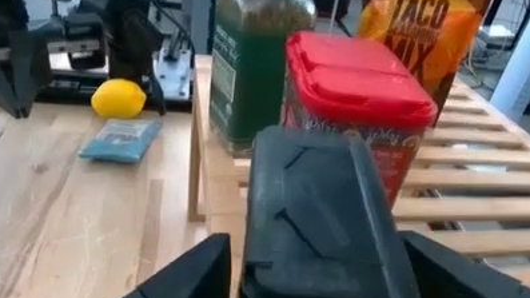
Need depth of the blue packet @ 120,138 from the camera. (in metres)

0.519

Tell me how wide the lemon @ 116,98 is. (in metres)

0.069

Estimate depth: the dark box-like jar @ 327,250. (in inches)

3.3

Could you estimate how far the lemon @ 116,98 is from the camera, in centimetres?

56.2

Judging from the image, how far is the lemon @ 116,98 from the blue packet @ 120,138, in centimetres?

7.4

